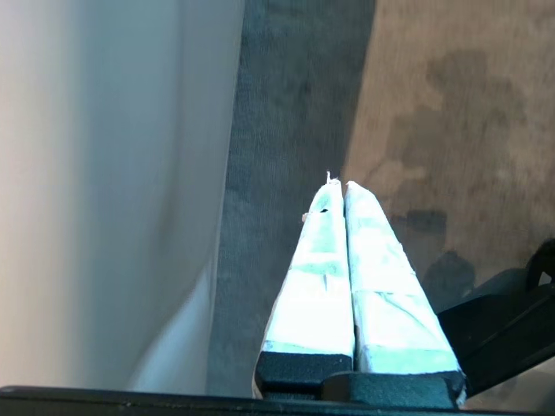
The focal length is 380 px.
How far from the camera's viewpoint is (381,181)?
0.50m

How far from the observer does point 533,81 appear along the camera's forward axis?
1.457 feet

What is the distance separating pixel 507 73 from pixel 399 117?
14.2 cm

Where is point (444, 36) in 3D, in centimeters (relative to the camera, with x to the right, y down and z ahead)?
(20.5, -21.0, 44.4)

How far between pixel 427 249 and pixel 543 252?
0.493 feet

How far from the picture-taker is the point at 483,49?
44.2 cm

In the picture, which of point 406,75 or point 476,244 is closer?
point 406,75

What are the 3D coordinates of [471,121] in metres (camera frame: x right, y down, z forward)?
(0.251, -0.112, 0.465)

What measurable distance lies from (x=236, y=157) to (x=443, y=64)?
0.29m

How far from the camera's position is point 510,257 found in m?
0.51

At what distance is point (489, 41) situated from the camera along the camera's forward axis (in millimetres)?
439

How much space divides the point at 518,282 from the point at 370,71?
0.37 m

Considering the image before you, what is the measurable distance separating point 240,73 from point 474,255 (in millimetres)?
406

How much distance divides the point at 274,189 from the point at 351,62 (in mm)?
191

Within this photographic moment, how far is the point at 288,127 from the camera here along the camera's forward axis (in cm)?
49.4

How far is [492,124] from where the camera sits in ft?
1.52

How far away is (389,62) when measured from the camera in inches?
18.08

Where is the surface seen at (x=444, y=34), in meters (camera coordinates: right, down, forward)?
(0.204, -0.213, 0.444)

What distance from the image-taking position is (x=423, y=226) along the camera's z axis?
50.8 cm

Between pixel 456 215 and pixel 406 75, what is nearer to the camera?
pixel 406 75

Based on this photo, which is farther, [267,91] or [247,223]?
[247,223]
